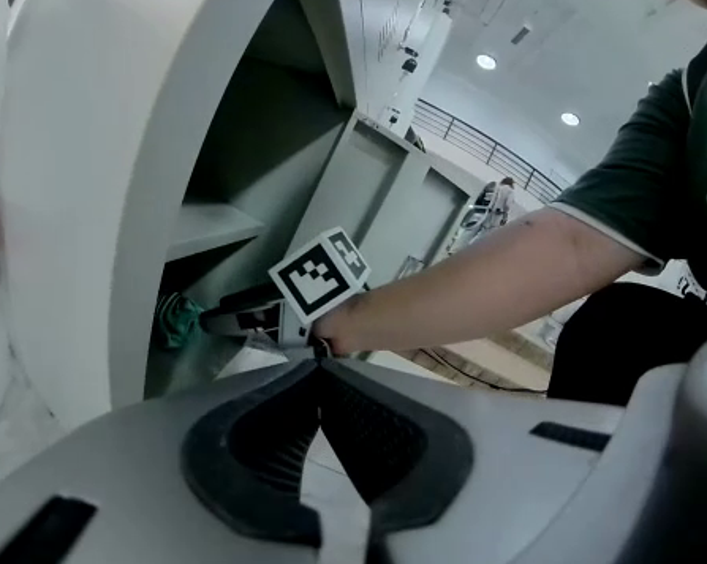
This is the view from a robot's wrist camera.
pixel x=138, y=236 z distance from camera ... 6.9 centimetres
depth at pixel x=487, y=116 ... 540.2 centimetres
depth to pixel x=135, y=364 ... 10.0 centimetres
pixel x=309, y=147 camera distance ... 29.8 centimetres
